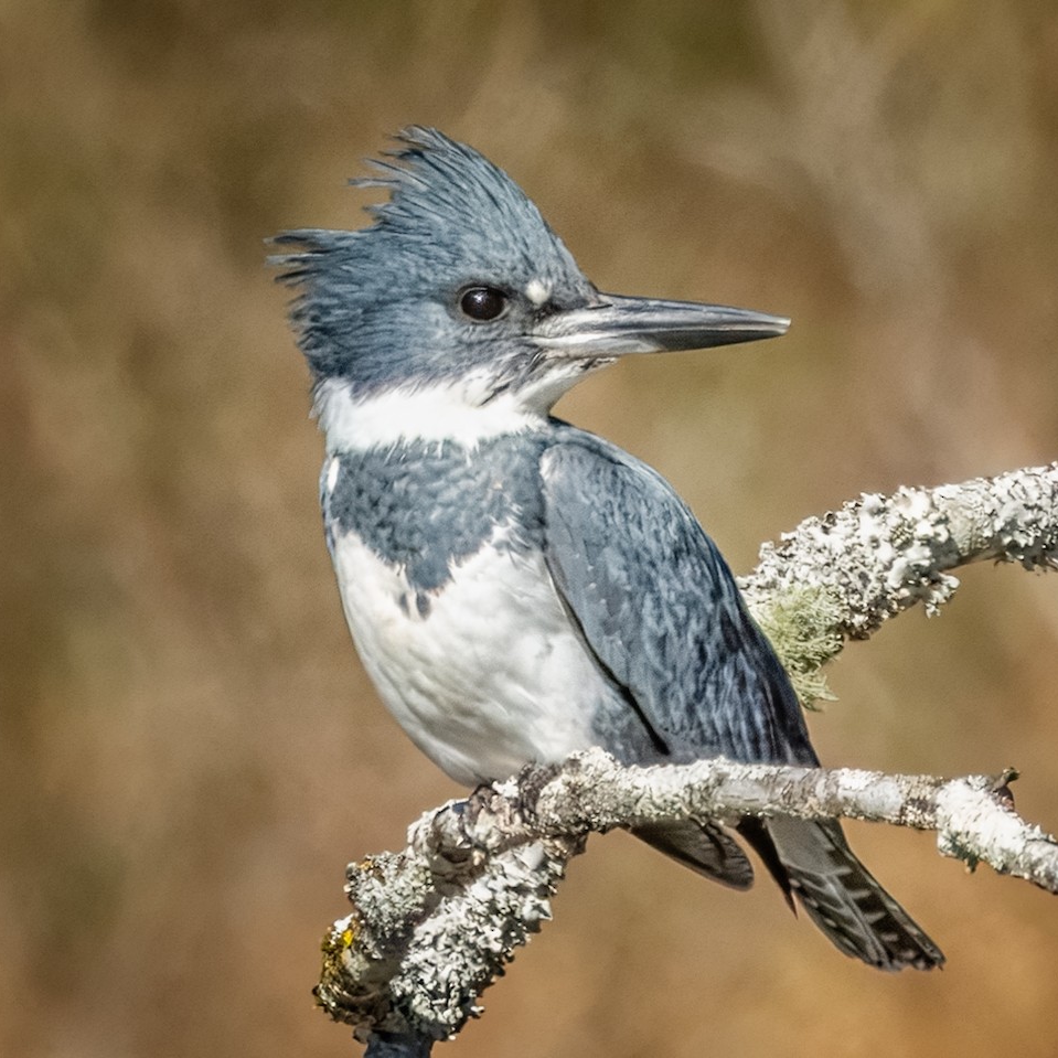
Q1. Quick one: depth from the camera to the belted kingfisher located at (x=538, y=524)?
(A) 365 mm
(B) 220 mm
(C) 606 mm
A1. C

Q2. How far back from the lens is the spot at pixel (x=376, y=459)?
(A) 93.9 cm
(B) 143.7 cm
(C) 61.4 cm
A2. C

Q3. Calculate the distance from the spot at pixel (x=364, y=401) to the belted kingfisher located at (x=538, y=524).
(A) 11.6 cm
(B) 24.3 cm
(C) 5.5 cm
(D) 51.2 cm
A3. C

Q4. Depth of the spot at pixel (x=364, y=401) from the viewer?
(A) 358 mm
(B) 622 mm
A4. B

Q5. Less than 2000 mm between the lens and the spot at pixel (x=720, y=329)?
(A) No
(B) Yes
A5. B

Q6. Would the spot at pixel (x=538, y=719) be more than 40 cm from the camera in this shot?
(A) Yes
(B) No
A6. A

